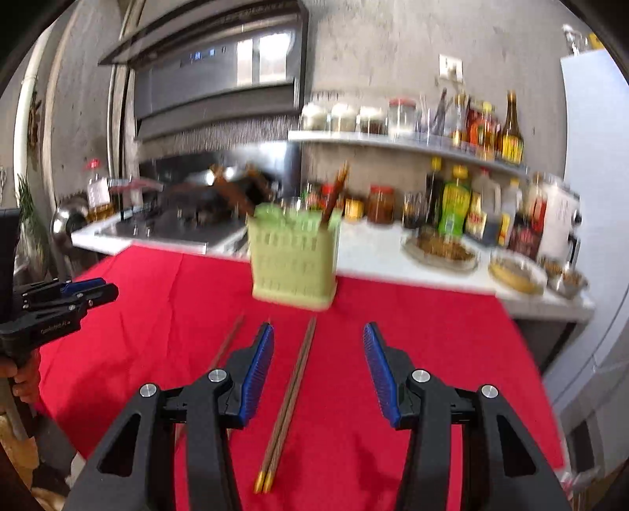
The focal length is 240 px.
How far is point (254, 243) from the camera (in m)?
0.368
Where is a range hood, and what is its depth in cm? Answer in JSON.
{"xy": [234, 78], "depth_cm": 66.2}
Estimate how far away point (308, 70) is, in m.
0.653
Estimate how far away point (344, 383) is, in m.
0.262
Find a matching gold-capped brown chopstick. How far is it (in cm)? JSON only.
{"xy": [274, 446], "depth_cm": 18.5}
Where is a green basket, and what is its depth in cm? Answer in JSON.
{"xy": [293, 256], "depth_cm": 36.2}
